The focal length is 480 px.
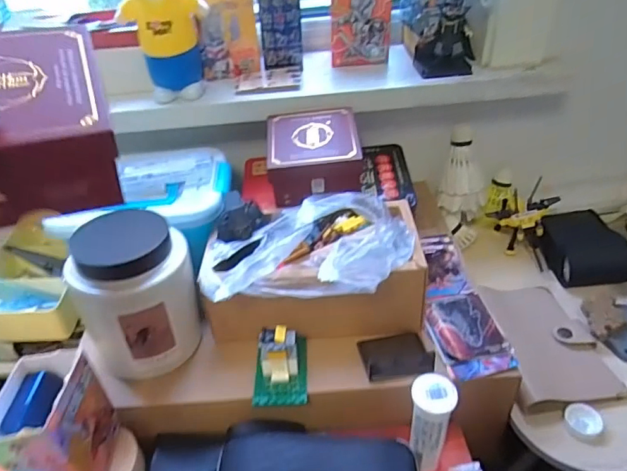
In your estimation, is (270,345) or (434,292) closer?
(270,345)

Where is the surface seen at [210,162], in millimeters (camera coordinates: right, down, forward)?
(-119, -84, 545)

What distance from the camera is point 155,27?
50.6 cm

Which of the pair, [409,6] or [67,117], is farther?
[409,6]

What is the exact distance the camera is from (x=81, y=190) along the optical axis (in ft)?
0.88

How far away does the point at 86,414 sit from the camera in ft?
1.22

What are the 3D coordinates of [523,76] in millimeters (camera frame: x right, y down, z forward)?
(251, -190, 586)

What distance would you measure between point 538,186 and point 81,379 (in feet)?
1.93

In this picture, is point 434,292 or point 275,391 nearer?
point 275,391

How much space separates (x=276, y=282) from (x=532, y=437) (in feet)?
0.93

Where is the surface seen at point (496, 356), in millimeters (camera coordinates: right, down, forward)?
(168, 111, 448)

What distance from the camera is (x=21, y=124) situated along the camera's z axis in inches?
9.29

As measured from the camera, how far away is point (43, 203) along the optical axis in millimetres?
265

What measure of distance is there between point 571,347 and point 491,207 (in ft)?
0.75

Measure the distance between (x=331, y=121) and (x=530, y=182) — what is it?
0.30 meters

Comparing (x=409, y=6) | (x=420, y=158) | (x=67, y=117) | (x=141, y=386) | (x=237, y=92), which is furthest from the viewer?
(x=420, y=158)

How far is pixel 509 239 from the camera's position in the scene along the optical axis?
0.65 m

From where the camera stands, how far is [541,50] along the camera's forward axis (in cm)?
57.4

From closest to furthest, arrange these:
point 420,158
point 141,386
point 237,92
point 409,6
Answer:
point 141,386
point 237,92
point 409,6
point 420,158

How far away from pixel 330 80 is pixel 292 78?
0.07 meters

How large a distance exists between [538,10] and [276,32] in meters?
0.30

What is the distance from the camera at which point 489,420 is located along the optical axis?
491 mm

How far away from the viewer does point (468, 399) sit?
49.8 cm
